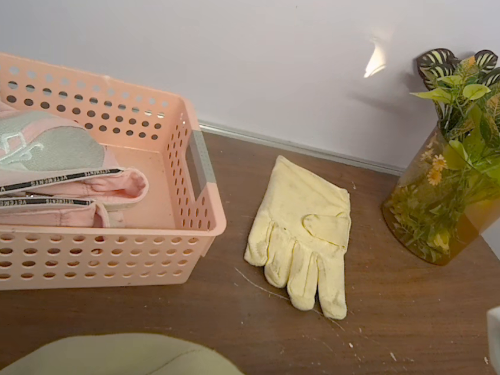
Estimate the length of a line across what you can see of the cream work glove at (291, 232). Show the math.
Real size ~ 13.1 cm
Opposite edges: (255, 219), (344, 252)
Size in the image = sqrt((344 - 255)**2 + (252 - 219)**2) = 95 px
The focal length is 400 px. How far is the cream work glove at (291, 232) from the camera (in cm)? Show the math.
Distance from the camera = focal length * real size / size in the image = 400 * 13.1 / 95 = 55.2 cm
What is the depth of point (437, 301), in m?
0.578
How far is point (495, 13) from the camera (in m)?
0.652
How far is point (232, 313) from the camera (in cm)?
40.3
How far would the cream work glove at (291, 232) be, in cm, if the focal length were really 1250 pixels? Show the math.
Distance from the camera = focal length * real size / size in the image = 1250 * 13.1 / 95 = 172.4 cm
